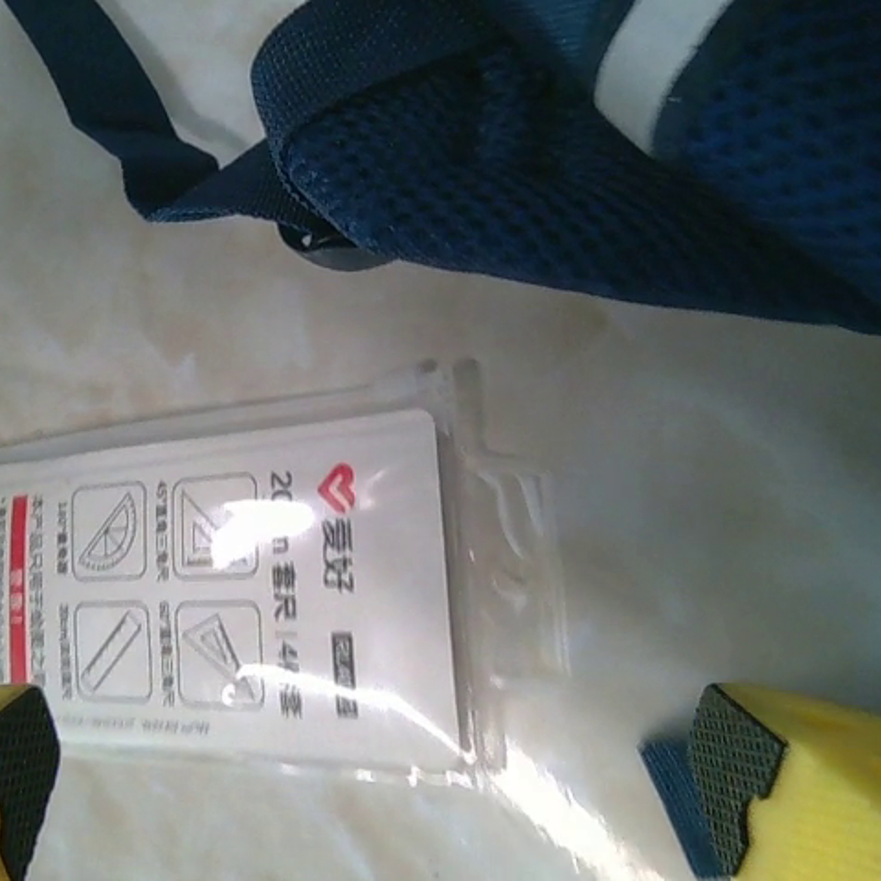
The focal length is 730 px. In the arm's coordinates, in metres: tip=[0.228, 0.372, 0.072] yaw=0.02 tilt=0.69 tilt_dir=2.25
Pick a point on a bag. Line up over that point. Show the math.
Bag: pixel (744, 156)
Where the gripper would land: (507, 639)
Offset right in the image ~ 0.045 m
Offset up in the image ~ 0.071 m
Image right, in the arm's axes = (cos(yaw), sin(yaw)) = (cos(0.02), sin(0.02)) = (1.000, 0.020)
Image up, in the arm's axes = (-sin(yaw), cos(yaw)) = (-0.020, 1.000)
Move = offset right * image right + offset up * image up = 0.045 * (1.000, 0.020) + 0.071 * (-0.020, 1.000) = (0.044, 0.072) m
Target = tip + move = (0.228, 0.372) + (0.044, 0.072) = (0.272, 0.444) m
Length of the move = sqrt(0.044**2 + 0.072**2) = 0.084 m
Lined up before the move (within 0.02 m)? 0.084 >= 0.02, so no
